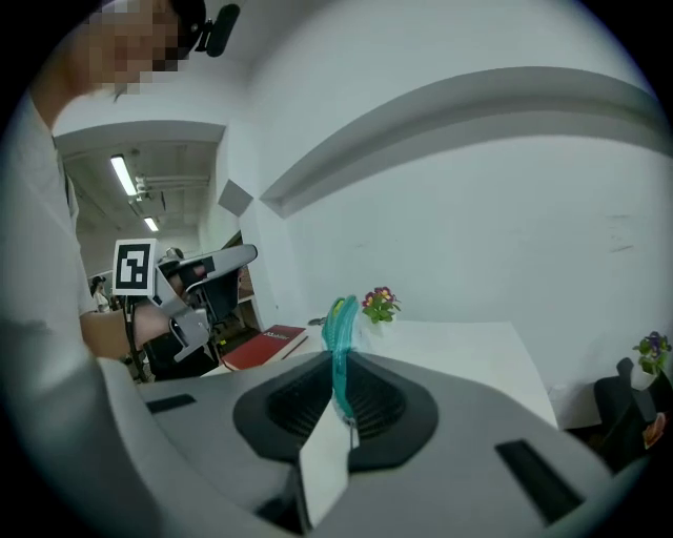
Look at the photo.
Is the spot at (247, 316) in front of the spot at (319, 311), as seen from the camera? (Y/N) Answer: N.
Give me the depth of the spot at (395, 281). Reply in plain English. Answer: The spot at (395, 281) is at a depth of 638mm.
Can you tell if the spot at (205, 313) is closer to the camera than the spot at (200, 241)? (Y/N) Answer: Y.
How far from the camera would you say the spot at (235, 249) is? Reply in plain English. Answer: The spot at (235, 249) has a depth from the camera of 184mm.
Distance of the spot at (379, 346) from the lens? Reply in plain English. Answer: From the viewpoint of this photo, the spot at (379, 346) is 427mm away.
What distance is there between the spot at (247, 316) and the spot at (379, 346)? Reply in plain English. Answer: The distance of the spot at (247, 316) from the spot at (379, 346) is about 2546mm.
